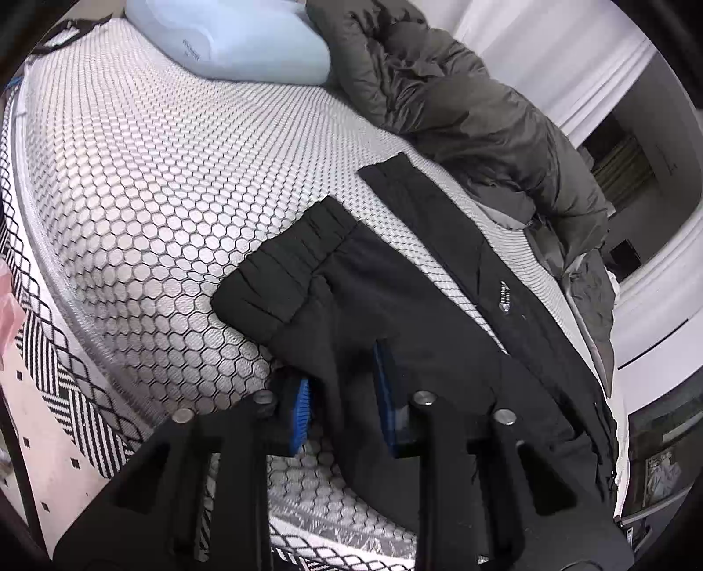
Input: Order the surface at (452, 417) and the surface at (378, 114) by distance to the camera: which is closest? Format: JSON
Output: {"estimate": "surface at (452, 417)"}
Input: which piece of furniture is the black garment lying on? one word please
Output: bed
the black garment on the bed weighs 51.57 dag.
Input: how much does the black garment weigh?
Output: 51.57 dag
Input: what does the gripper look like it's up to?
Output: probably handling or folding clothes
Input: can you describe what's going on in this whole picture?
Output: a wide fisheye view looks over a bed with a honeycomb-patterned cover, with a black garment laid across it. a dark puffy item is bunched up along the far side, near a light blue object and some white curtains. black gripper fingers with blue pads reach in from the bottom.
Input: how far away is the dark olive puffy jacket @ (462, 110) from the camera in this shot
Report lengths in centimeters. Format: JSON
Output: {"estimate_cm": 45}
